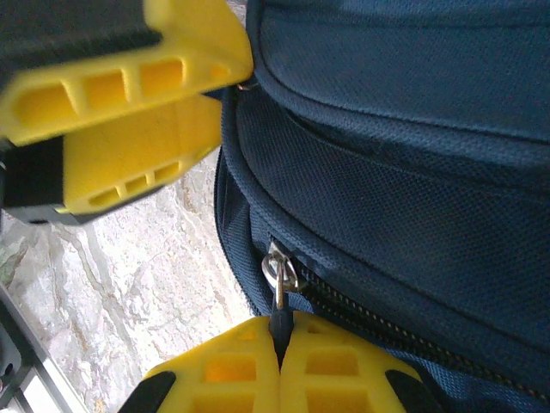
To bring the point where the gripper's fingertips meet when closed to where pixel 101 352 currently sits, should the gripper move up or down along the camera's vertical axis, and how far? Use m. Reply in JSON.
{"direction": "down", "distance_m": 0.074}

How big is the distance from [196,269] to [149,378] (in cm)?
17.5

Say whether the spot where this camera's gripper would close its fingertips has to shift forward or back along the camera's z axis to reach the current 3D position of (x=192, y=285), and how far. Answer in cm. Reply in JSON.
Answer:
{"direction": "forward", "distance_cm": 13.8}

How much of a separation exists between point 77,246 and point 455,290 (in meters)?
0.30

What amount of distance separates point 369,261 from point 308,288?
0.02m

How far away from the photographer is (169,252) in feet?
0.80

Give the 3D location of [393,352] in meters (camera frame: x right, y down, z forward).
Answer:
(0.027, 0.034, 0.077)

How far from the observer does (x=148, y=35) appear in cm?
5.9

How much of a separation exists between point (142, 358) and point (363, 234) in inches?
8.70

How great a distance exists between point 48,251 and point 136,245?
0.335 feet

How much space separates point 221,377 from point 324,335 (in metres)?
0.03

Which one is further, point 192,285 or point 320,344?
point 192,285

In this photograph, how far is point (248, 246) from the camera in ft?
0.34

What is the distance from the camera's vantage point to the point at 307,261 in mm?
83

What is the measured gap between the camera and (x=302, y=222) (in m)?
0.08

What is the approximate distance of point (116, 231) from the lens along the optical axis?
0.879 feet

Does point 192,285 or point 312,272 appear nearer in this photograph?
point 312,272

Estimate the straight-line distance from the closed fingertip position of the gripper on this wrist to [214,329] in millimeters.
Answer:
140

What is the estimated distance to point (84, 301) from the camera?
26.8cm

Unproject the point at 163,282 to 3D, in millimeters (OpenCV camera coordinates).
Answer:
(-81, 55, 241)

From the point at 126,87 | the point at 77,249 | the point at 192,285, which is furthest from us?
the point at 77,249

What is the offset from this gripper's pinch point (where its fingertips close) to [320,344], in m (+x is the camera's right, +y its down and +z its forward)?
(0.009, -0.005, -0.020)

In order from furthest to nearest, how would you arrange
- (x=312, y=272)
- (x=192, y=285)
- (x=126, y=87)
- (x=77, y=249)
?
1. (x=77, y=249)
2. (x=192, y=285)
3. (x=312, y=272)
4. (x=126, y=87)

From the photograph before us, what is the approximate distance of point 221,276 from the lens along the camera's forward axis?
0.23m

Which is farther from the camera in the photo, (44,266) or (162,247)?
(44,266)

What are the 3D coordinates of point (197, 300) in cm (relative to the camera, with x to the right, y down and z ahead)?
(-5.4, 6.4, 22.8)

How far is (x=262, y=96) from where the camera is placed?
9.9cm
